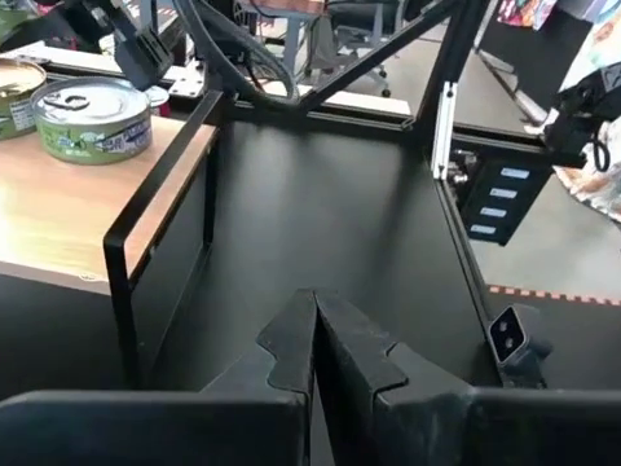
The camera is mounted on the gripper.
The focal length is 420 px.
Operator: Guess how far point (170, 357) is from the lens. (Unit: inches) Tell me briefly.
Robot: Seen from the camera, point (170, 357) lies at a depth of 13.8 inches.
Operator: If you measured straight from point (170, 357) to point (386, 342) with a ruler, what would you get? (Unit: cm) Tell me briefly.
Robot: The distance of point (170, 357) from point (386, 342) is about 31.9 centimeters.
